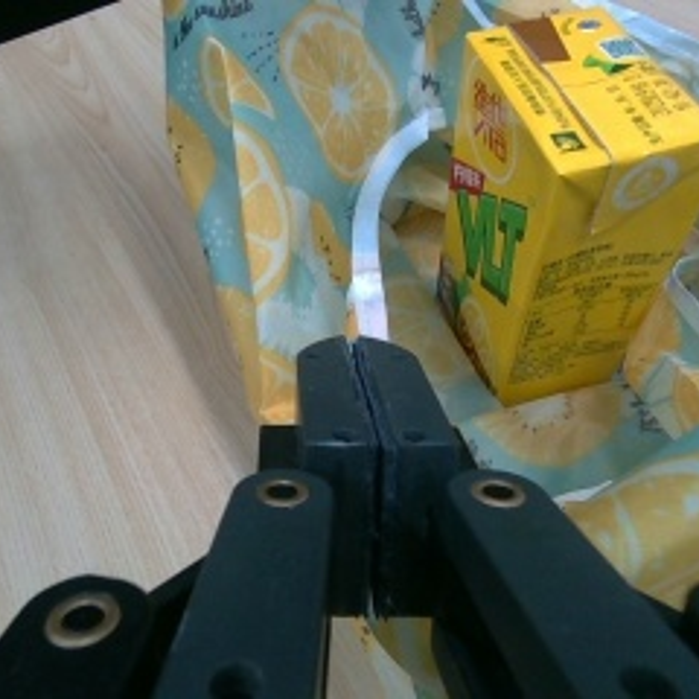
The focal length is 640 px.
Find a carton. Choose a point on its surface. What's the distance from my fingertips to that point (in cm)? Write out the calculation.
Where the fingertips would meet: pixel (346, 385), depth: about 11.2 cm
Carton: pixel (589, 152), depth: about 13.6 cm
Ahead = object depth - fingertip depth = 13.6 - 11.2 = 2.4 cm
Right of the fingertips: about 5.5 cm
Down from the fingertips: about -4.9 cm
Total distance = sqrt(ahead^2 + right^2 + down^2) = sqrt(2.4^2 + 5.5^2 + (-4.9)^2) = 7.7 cm
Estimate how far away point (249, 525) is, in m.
0.065
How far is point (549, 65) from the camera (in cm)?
15.5
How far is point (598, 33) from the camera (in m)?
0.160
